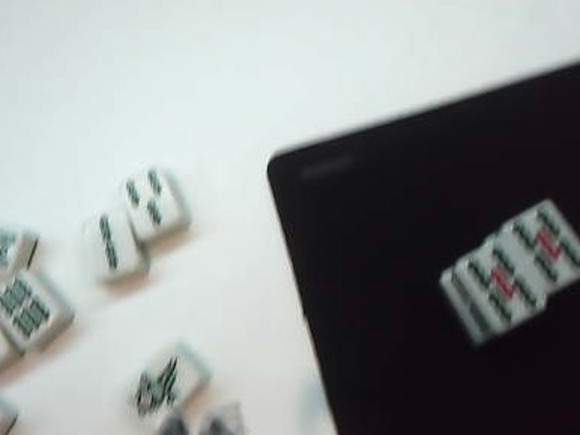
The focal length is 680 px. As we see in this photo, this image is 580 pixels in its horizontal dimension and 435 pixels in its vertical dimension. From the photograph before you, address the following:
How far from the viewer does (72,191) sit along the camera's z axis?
0.494m

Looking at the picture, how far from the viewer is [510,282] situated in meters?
0.393

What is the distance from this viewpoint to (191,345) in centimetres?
45.1

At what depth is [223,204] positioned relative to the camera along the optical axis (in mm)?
477

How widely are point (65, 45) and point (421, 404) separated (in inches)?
14.73

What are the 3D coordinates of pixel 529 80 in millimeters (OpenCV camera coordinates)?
(164, -95, 472)

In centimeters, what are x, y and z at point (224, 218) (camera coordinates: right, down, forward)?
(-4.6, 0.1, 47.4)

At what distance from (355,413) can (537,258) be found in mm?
142

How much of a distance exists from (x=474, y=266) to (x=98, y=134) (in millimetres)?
285

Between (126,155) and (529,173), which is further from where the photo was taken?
(126,155)

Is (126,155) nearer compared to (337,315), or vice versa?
(337,315)

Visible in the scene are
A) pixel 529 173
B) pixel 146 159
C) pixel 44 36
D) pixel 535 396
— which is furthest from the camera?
pixel 44 36

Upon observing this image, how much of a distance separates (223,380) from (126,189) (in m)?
0.143

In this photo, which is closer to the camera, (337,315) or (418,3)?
(337,315)

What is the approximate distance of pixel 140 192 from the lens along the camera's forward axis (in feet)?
1.519

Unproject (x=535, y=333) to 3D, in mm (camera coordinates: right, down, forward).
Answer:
(148, 70, 426)

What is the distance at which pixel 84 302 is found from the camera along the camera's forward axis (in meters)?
0.468

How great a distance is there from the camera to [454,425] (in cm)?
41.7

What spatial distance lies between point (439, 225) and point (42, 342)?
274mm

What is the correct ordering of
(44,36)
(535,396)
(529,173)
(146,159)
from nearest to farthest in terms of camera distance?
(535,396), (529,173), (146,159), (44,36)

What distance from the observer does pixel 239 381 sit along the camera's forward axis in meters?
0.441

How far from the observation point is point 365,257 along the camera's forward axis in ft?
1.482

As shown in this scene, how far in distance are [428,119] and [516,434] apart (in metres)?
0.206
